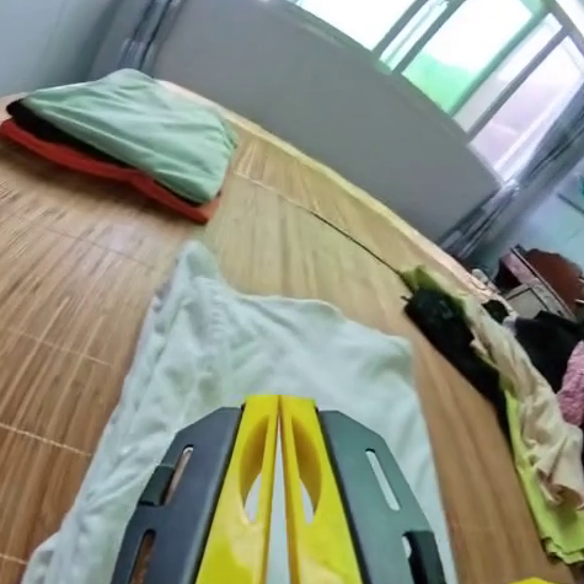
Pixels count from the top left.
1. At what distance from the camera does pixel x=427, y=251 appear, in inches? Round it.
approx. 57 in
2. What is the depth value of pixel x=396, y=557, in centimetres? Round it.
approx. 6 cm
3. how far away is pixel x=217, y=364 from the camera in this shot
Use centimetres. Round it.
approx. 24 cm
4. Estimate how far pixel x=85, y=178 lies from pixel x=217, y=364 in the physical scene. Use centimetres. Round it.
approx. 32 cm
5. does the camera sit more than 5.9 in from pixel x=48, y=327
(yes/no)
yes
